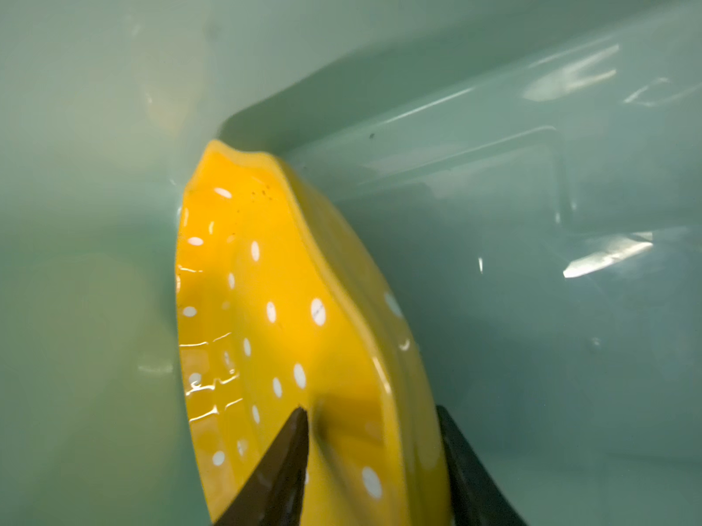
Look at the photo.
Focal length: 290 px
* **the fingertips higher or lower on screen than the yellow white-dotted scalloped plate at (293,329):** lower
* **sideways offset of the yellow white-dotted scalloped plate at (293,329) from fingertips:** 23 mm to the left
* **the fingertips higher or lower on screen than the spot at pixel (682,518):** higher
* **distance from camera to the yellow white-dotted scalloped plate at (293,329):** 104 mm
